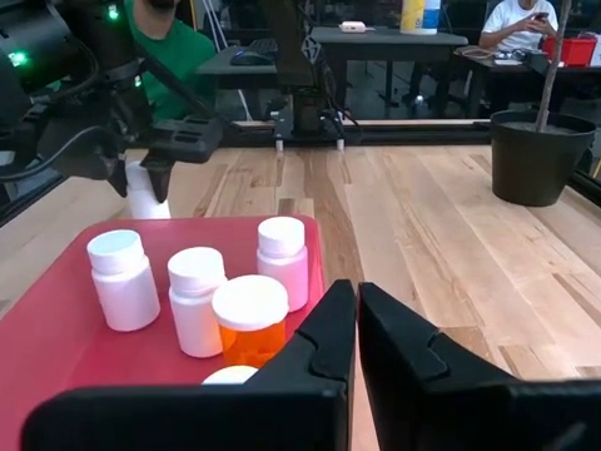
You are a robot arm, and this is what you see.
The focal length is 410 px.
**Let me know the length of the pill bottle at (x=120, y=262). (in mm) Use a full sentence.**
The actual length of the pill bottle at (x=120, y=262) is close to 78 millimeters.

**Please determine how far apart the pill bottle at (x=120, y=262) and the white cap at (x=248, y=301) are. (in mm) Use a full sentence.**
The 3D distance between the pill bottle at (x=120, y=262) and the white cap at (x=248, y=301) comes to 111 millimeters.

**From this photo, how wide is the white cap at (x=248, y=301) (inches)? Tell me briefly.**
The width of the white cap at (x=248, y=301) is 1.7 inches.

